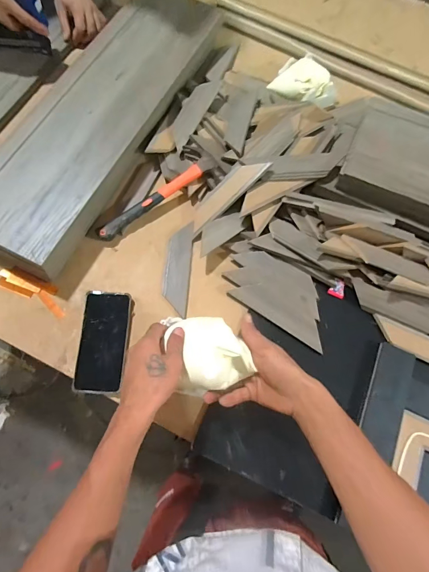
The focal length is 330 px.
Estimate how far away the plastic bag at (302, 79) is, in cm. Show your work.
Edges: (266, 88), (335, 88)
True size across the line of sight: about 15.0 cm
Size in pixels = 335 - 266 = 69 px
Distance = focal length * true size / size in pixels = 330 * 15.0 / 69 = 71.7 cm
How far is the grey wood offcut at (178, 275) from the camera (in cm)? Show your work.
Edges: (190, 222), (182, 317)
True size across the line of sight: about 17.3 cm
Size in pixels = sqrt((190 - 182)^2 + (317 - 222)^2) = 95 px
Distance = focal length * true size / size in pixels = 330 * 17.3 / 95 = 60.1 cm
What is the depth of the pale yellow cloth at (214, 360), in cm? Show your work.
Edges: (163, 343), (244, 343)
True size across the line of sight: about 10.8 cm
Size in pixels = 244 - 163 = 81 px
Distance = focal length * true size / size in pixels = 330 * 10.8 / 81 = 44.0 cm
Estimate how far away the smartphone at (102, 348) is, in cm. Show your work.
Edges: (111, 292), (95, 393)
True size across the line of sight: about 17.0 cm
Size in pixels = sqrt((111 - 95)^2 + (393 - 292)^2) = 102 px
Distance = focal length * true size / size in pixels = 330 * 17.0 / 102 = 55.0 cm
